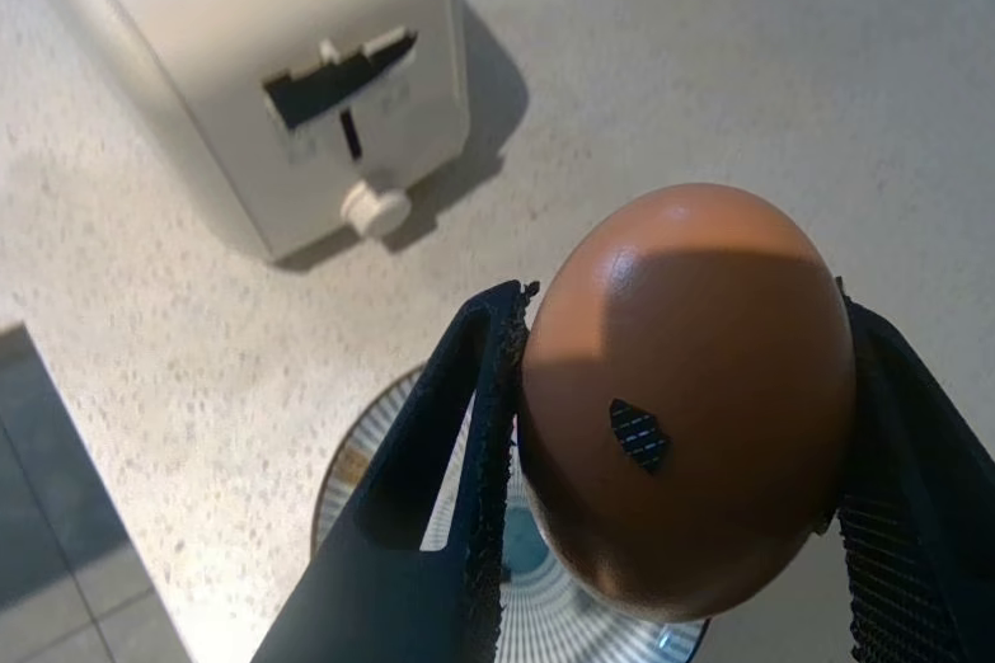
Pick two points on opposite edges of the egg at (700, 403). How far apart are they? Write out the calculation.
Real size ≈ 4.0 cm
Endpoints: (521, 396), (853, 409)
Size in pixels = √((853 - 521)² + (409 - 396)²) = 332 px
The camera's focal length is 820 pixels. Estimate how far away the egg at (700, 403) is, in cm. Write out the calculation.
Distance from the camera = focal length · real size / size in pixels = 820 · 4.0 / 332 = 9.9 cm
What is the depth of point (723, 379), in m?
0.092
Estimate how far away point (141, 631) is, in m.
0.361
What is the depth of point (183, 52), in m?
0.255
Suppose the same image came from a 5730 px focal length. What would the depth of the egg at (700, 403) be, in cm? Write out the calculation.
Distance from the camera = focal length · real size / size in pixels = 5730 · 4.0 / 332 = 69.0 cm
